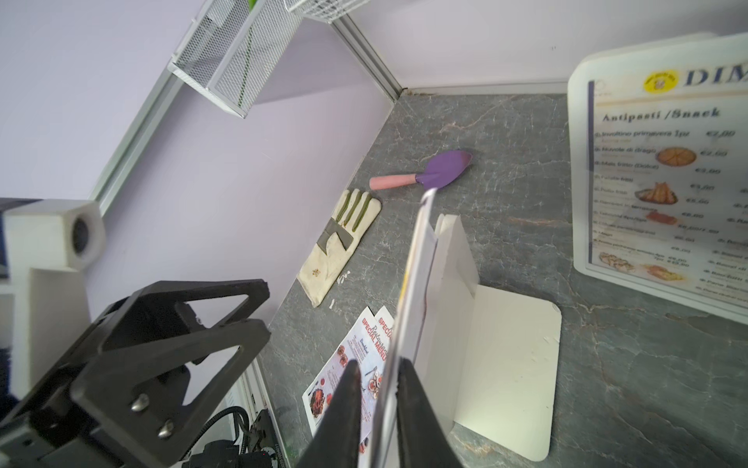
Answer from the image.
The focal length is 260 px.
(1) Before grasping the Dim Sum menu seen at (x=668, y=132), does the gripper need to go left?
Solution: No
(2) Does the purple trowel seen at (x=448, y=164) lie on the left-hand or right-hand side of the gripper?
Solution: right
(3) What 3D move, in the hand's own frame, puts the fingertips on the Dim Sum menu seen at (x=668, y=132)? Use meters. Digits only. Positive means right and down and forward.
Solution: 0.17, -0.07, 0.10
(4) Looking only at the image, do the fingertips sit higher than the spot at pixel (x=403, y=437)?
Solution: Yes
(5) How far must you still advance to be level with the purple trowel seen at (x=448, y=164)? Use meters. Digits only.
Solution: 0.40
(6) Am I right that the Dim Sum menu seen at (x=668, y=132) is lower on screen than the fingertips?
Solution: No
